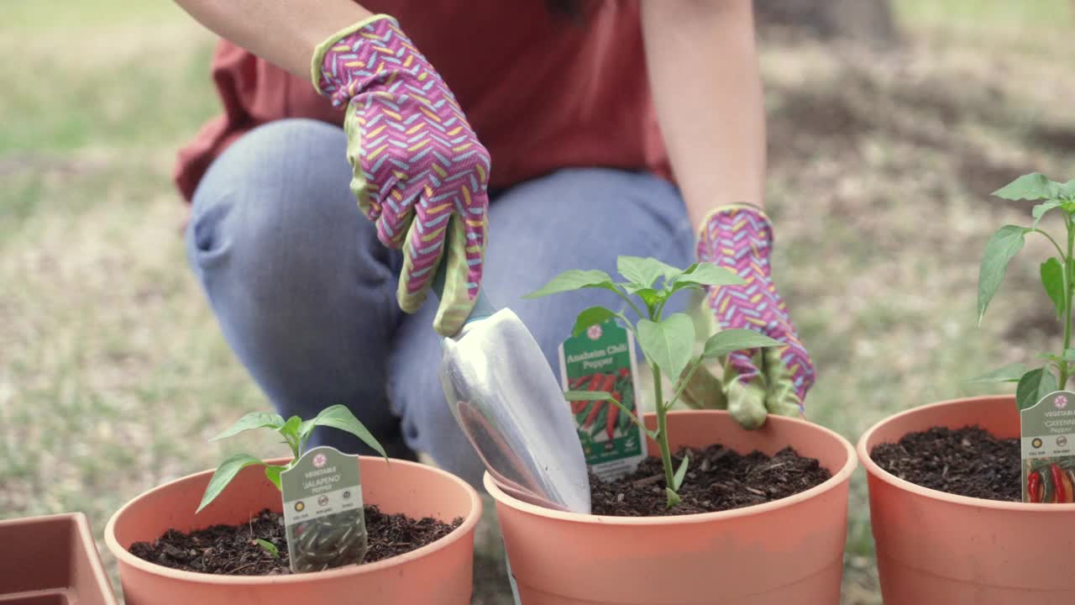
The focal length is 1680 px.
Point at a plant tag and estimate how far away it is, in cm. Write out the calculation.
Pixel: (603, 417)
Endpoints: (595, 326), (616, 477)
Size in the image = √((616 − 595)² + (477 − 326)²) = 152 px
Real size ≈ 11.8 cm
Depth = focal length × real size / size in the image = 1680 × 11.8 / 152 = 130.4 cm
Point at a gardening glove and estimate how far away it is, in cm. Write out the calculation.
Pixel: (410, 161)
Endpoints: (360, 22), (465, 318)
Size in the image = √((465 − 360)² + (318 − 22)²) = 314 px
Real size ≈ 22.2 cm
Depth = focal length × real size / size in the image = 1680 × 22.2 / 314 = 118.8 cm
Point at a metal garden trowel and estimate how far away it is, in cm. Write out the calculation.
Pixel: (513, 409)
Endpoints: (442, 271), (568, 510)
Size in the image = √((568 − 442)² + (510 − 271)²) = 270 px
Real size ≈ 18.7 cm
Depth = focal length × real size / size in the image = 1680 × 18.7 / 270 = 116.4 cm
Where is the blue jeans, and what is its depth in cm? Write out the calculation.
Pixel: (346, 279)
Endpoints: (204, 287), (690, 257)
Size in the image = √((690 − 204)² + (287 − 257)²) = 487 px
Real size ≈ 42.6 cm
Depth = focal length × real size / size in the image = 1680 × 42.6 / 487 = 147.0 cm
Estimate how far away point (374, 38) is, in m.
1.196
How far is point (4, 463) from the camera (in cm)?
194.0
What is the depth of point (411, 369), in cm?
145.8
